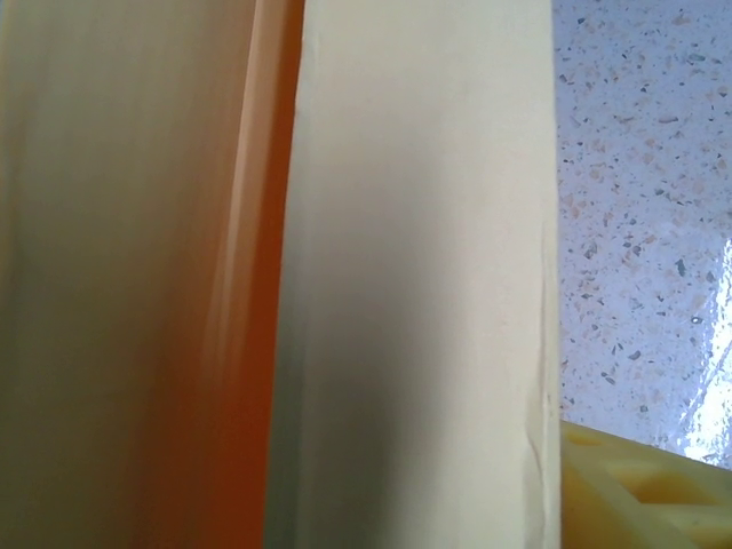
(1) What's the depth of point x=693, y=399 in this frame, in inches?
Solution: 5.5
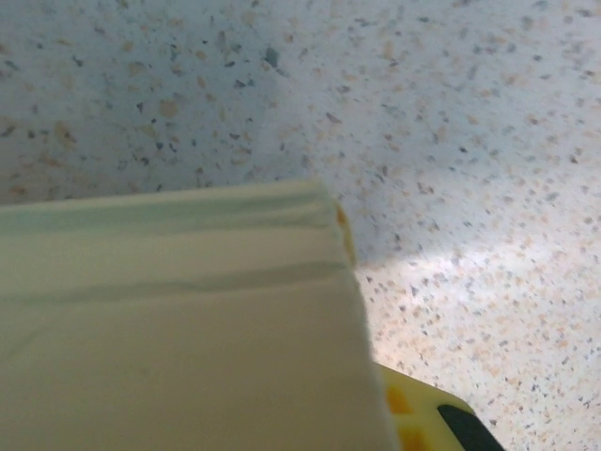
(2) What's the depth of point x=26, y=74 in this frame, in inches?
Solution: 3.1
